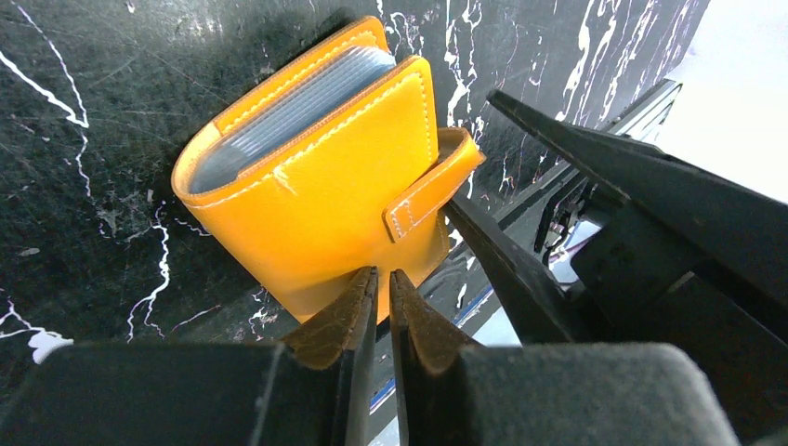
How far apart are the jaw tips and the orange wallet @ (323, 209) in cm? Leave out the unit. 4.6
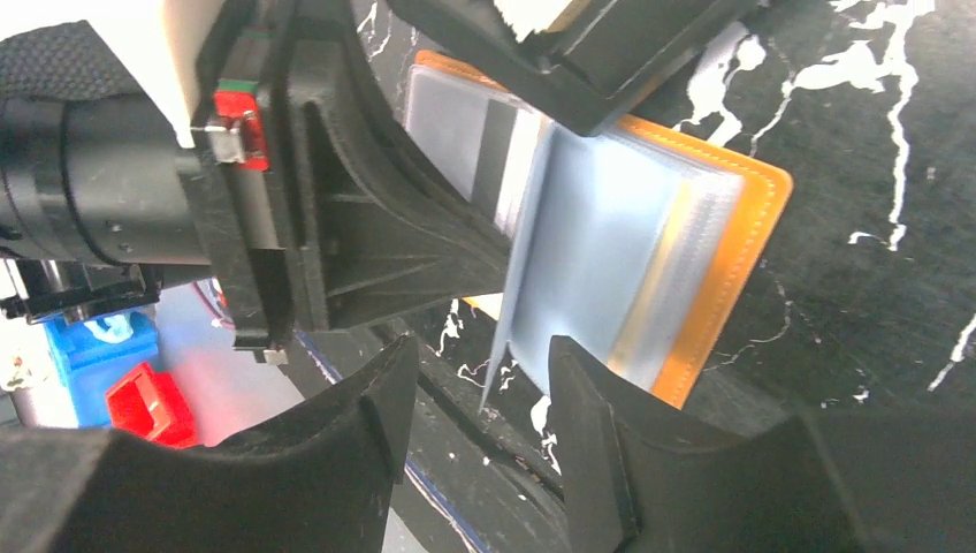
How far apart are the jaw tips and the card holder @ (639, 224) in cm? Leave out the unit. 6.1
